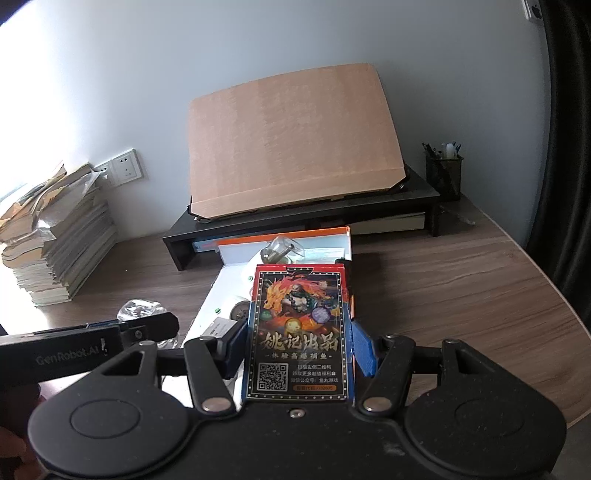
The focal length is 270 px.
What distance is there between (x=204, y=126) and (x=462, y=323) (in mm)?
545

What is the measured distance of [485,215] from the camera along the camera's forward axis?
45.2cm

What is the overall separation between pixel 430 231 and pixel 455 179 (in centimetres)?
17.4

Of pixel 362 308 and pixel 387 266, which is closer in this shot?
pixel 362 308

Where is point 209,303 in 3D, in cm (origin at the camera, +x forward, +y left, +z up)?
(40.0, 13.2, -6.7)

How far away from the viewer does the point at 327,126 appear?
44.4 centimetres

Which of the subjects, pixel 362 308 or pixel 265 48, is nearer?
pixel 362 308

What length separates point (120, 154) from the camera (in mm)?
582

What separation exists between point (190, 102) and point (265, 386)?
0.57m

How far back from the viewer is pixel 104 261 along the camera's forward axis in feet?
2.08

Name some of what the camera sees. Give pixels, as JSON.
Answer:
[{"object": "mesh pen holder", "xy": [443, 170]}]

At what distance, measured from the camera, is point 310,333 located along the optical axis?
13.2 cm

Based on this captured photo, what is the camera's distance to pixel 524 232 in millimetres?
632

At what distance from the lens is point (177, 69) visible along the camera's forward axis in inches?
18.61

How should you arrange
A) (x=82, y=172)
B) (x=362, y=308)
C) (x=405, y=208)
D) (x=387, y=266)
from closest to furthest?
(x=362, y=308) < (x=387, y=266) < (x=405, y=208) < (x=82, y=172)

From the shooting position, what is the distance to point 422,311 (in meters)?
0.31

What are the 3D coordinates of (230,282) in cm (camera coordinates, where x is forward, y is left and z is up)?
(43.5, 10.7, -3.7)

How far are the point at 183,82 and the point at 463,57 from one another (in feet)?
2.10
